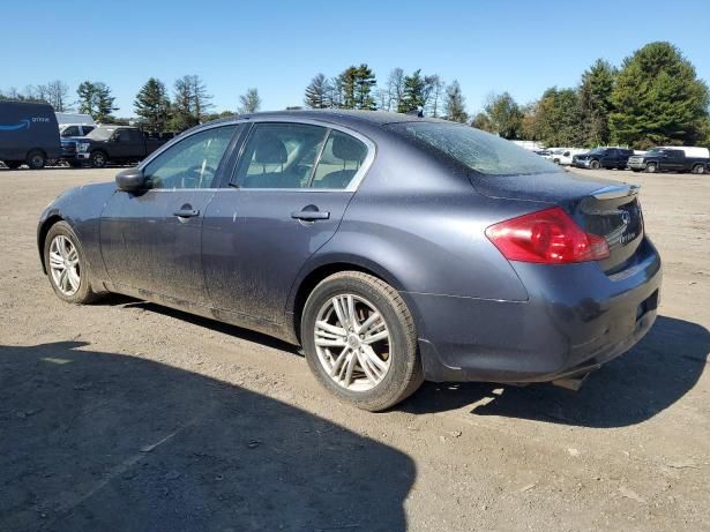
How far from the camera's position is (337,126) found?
3.65 m

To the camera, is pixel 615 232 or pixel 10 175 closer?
pixel 615 232

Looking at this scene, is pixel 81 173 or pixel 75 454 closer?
pixel 75 454

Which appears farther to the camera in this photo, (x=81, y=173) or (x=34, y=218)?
(x=81, y=173)

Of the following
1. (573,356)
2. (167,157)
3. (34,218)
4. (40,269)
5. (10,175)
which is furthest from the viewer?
(10,175)

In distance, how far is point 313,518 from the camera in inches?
95.3

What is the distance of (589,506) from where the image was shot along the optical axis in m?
2.55

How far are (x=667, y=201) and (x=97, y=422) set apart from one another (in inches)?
682

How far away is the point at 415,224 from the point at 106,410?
196 centimetres

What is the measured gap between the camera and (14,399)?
3.36 metres

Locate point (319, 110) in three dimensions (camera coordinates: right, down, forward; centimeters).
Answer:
(-24, -103, 399)

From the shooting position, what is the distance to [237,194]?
3.91m

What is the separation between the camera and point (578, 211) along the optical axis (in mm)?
2912

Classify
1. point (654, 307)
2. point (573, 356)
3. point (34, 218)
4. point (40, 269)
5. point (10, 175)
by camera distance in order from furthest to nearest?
point (10, 175), point (34, 218), point (40, 269), point (654, 307), point (573, 356)

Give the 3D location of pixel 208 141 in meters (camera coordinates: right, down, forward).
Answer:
(-1.05, -0.89, 4.30)

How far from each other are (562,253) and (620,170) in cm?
4580

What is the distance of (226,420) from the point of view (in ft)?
10.5

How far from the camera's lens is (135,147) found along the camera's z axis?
31825 millimetres

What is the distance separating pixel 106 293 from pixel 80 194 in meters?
0.87

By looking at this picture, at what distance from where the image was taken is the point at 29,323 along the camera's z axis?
4.73 metres

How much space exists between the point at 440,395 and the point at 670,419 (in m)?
1.27

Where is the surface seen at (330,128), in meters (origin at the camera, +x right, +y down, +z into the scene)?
(-0.15, -0.84, 3.68)

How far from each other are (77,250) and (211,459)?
2.96 m
